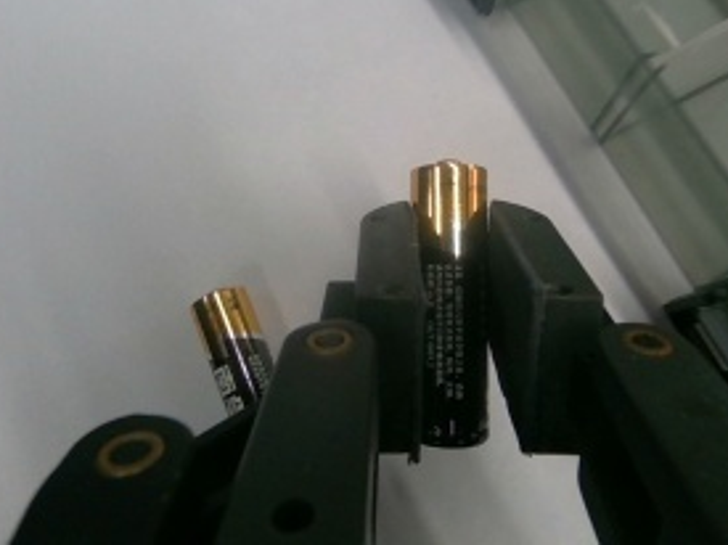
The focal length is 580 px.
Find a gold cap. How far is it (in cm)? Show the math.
Position in the image: (223, 313)
Endpoints: (199, 332), (253, 309)
Size in pixels = sqrt((253 - 199)**2 + (332 - 309)**2) = 59 px
Physical size ~ 1.4 cm
Depth = focal length * physical size / size in pixels = 580 * 1.4 / 59 = 13.8 cm
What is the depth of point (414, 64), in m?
0.165
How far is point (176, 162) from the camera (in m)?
0.160
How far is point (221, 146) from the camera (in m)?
0.161
